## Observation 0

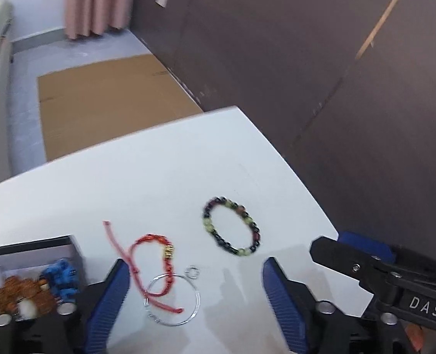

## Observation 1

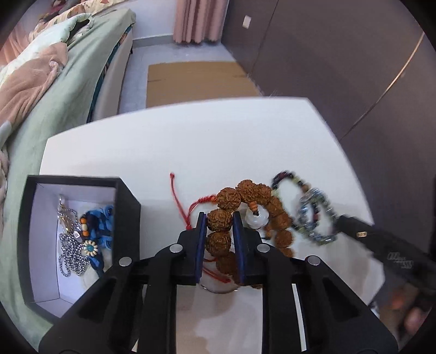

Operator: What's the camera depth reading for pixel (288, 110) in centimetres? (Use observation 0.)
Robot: Looks like 71.7 cm.
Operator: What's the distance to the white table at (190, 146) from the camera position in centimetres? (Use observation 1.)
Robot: 17.9 cm.
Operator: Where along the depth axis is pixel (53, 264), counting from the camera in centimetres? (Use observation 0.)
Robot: Looks like 16.6 cm.
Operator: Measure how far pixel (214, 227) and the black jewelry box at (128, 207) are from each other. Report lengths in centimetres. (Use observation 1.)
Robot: approx 6.7 cm
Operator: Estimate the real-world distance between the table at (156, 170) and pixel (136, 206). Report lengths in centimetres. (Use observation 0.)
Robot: Close to 5.2 cm.
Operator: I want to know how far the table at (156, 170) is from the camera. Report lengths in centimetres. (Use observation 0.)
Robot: Roughly 27.0 cm.
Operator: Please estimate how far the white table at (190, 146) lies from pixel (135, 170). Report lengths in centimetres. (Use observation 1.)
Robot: roughly 6.5 cm
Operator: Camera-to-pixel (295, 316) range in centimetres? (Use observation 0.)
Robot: It's roughly 7.0 cm from the lens.
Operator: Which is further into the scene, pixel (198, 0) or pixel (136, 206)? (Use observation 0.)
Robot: Pixel (198, 0), it's more distant.
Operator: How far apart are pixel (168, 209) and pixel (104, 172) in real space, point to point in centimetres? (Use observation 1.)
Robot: Approximately 8.2 cm.
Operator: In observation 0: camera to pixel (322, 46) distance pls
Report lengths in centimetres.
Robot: 54.3 cm or so.
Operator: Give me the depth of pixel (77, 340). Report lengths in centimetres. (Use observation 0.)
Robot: Its depth is about 5.0 cm.
